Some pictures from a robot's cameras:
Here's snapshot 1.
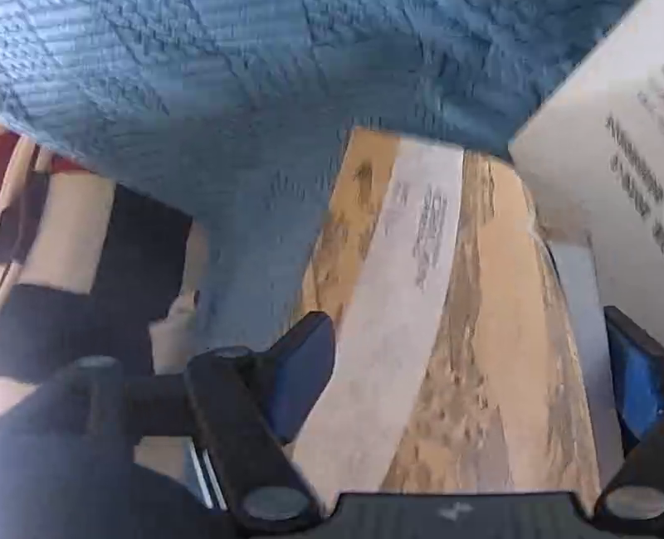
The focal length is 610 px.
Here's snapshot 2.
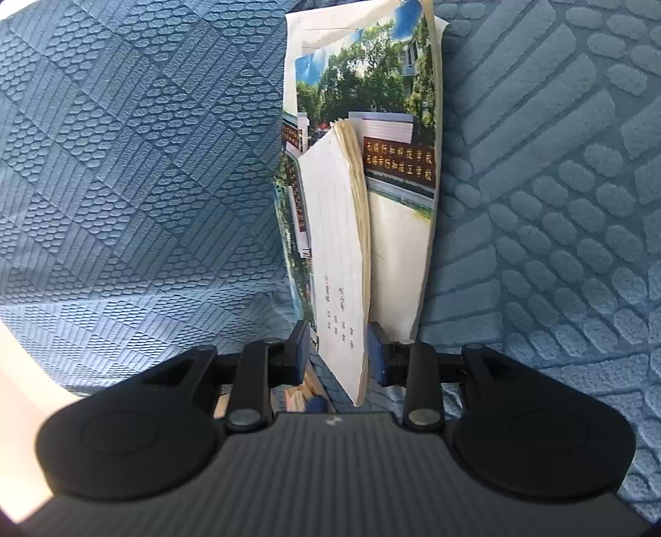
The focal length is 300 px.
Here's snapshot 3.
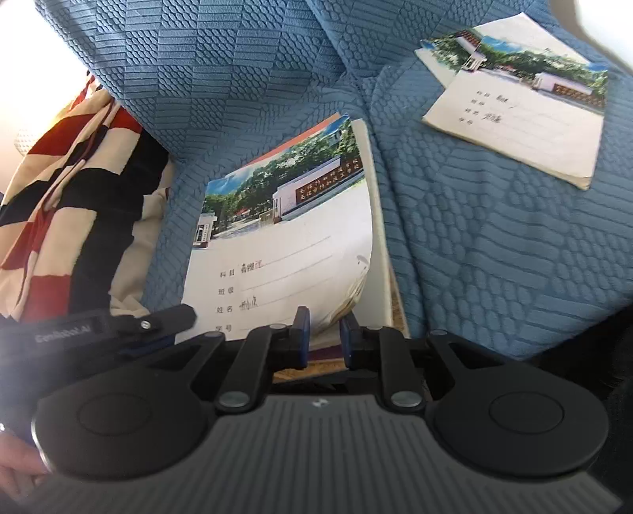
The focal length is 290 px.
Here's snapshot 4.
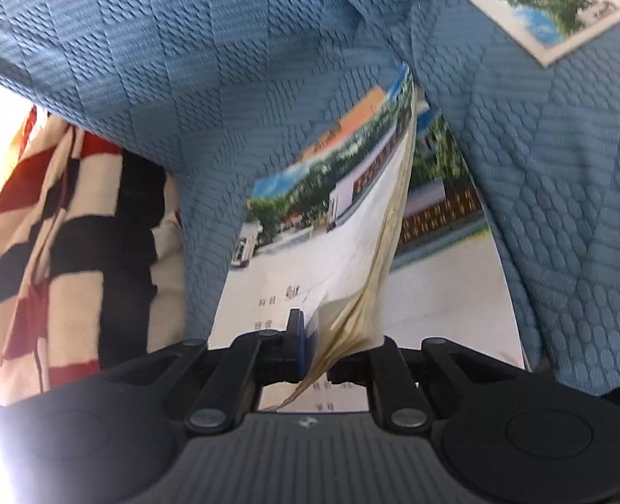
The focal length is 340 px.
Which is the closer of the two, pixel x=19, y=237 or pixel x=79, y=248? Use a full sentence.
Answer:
Pixel x=19, y=237 and pixel x=79, y=248 differ in depth, and the closer of them is pixel x=79, y=248.
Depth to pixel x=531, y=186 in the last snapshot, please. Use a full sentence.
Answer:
The z-distance from the camera to pixel x=531, y=186 in the last snapshot is 0.191 m.
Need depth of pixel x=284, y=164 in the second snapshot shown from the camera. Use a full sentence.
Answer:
By my estimate, pixel x=284, y=164 in the second snapshot shown is 0.292 m from the camera.
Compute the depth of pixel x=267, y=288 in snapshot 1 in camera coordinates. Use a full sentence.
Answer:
By my estimate, pixel x=267, y=288 in snapshot 1 is 0.421 m from the camera.
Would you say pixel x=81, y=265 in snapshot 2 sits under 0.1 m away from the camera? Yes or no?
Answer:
no
